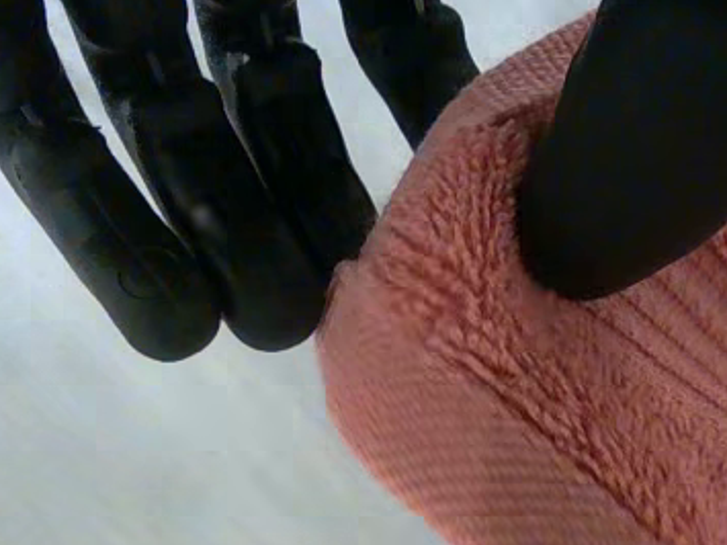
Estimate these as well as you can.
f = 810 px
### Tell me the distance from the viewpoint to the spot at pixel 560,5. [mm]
The camera is 659mm from the spot at pixel 560,5.

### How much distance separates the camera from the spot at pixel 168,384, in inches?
Somewhere near 19.5in.

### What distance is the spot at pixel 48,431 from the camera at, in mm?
Looks like 476mm.

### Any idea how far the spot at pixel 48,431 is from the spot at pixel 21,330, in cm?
roughly 6.5cm

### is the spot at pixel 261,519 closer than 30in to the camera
Yes

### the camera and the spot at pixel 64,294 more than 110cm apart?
No

